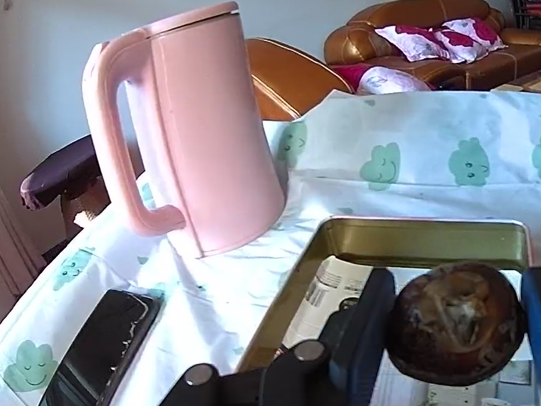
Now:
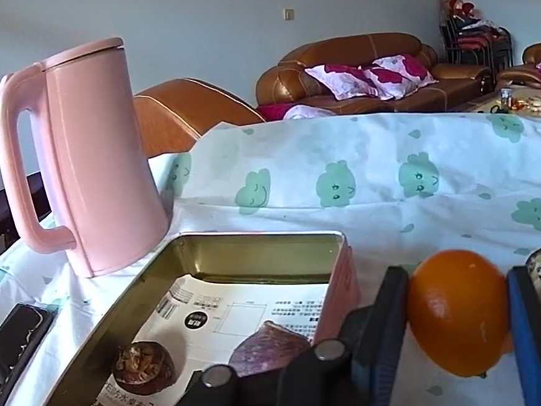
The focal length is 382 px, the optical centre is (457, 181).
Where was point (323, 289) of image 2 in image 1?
hidden
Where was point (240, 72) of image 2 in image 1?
[304, 31]
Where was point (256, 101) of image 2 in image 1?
[325, 60]
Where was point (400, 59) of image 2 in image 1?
[470, 22]
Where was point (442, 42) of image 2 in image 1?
[510, 7]
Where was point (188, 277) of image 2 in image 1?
[333, 259]
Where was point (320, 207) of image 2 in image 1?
[455, 185]
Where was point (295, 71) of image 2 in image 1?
[365, 31]
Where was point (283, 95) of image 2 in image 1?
[353, 54]
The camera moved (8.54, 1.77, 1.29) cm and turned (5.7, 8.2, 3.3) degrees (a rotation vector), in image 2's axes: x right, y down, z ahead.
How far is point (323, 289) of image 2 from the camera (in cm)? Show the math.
Same point in image 1: hidden, so can't triangulate
Depth ≈ 25.2 cm
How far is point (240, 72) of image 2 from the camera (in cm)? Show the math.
Same point in image 1: (304, 31)
Lens distortion: too large to triangulate
Depth ≈ 229.1 cm
